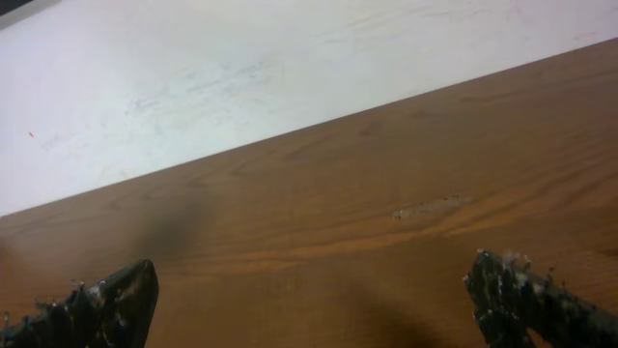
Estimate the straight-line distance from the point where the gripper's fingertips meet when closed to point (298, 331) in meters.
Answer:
0.20

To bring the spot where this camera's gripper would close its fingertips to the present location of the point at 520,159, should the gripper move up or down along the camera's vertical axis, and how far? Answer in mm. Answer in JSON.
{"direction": "up", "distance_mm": 50}

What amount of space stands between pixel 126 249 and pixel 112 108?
326mm

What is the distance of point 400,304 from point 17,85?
2.622 ft

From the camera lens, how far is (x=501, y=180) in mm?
329

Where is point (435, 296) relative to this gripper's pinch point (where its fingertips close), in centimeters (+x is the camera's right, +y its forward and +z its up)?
(10.5, 15.6, -6.5)

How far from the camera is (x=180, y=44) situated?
55.3 centimetres

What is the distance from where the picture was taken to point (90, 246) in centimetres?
50.1

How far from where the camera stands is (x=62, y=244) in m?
0.54

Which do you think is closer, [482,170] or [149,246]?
[482,170]

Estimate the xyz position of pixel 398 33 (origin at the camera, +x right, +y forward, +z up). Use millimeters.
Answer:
(153, 518, 231)

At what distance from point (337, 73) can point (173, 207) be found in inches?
14.35

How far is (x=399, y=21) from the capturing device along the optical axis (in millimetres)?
508

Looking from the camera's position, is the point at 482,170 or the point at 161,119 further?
the point at 161,119

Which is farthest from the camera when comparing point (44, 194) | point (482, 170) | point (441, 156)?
point (44, 194)

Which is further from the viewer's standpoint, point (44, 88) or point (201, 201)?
point (44, 88)

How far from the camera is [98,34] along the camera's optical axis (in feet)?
1.81

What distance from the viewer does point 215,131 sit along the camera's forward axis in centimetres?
64.4

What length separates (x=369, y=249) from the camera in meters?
0.31

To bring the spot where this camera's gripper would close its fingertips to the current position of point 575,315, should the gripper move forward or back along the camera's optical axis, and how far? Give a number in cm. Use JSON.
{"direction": "back", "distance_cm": 3.5}

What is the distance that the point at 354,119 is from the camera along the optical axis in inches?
22.26

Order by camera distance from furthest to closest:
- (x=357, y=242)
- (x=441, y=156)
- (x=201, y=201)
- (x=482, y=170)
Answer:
(x=201, y=201), (x=441, y=156), (x=482, y=170), (x=357, y=242)

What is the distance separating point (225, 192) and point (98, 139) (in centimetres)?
38.4

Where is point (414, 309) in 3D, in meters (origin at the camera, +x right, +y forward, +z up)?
(0.086, 0.248, -0.109)

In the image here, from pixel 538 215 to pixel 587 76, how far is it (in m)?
0.30

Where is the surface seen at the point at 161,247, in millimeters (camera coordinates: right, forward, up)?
(-200, 432, -104)

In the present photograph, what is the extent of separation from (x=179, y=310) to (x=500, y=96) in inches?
20.44
